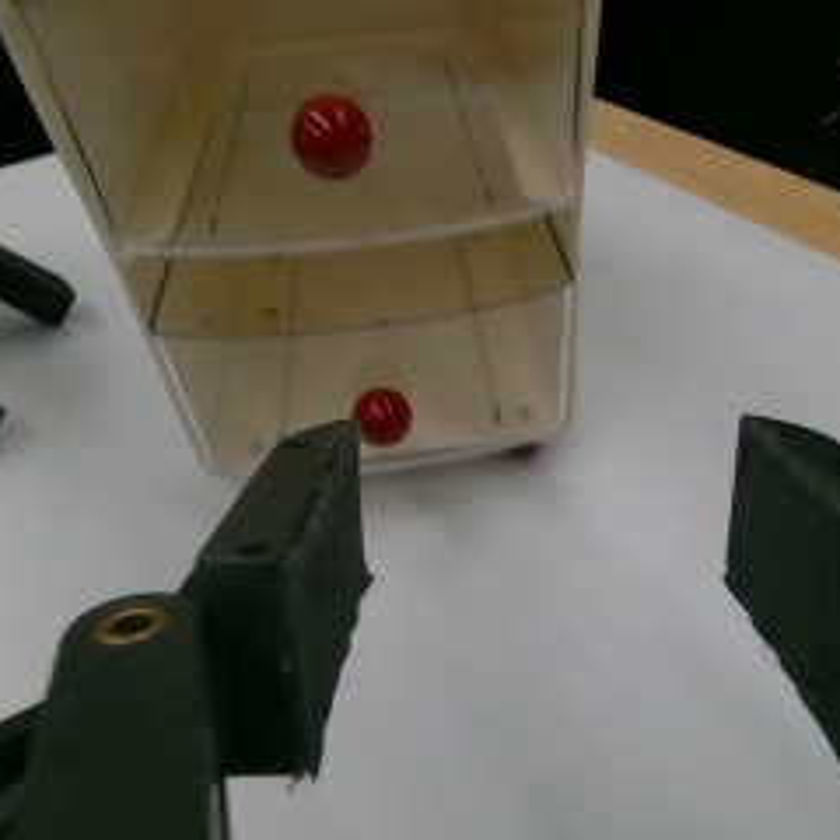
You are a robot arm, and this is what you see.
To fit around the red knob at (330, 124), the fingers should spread 1.6 centimeters.
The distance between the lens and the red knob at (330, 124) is 15.8 centimeters.
